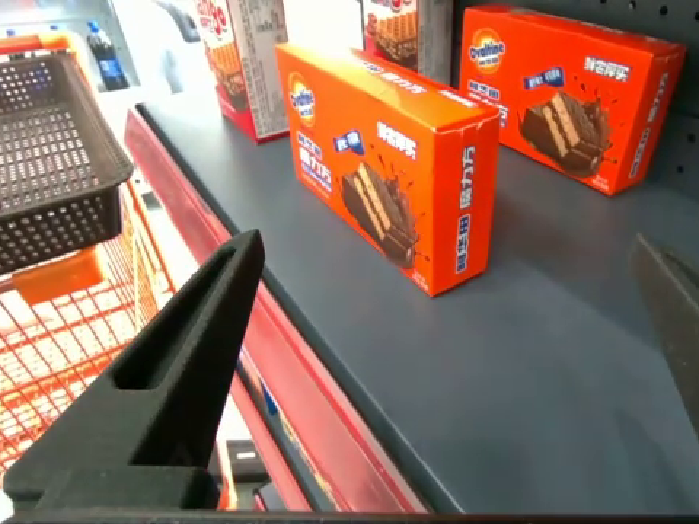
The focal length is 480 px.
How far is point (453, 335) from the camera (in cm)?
25.2
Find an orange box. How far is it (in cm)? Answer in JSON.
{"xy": [393, 139], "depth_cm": 24.2}
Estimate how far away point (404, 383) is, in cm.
22.8
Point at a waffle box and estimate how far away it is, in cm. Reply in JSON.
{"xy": [407, 24], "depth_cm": 46.3}
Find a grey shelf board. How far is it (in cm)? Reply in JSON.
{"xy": [503, 376], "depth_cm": 23.3}
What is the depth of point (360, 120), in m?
0.261
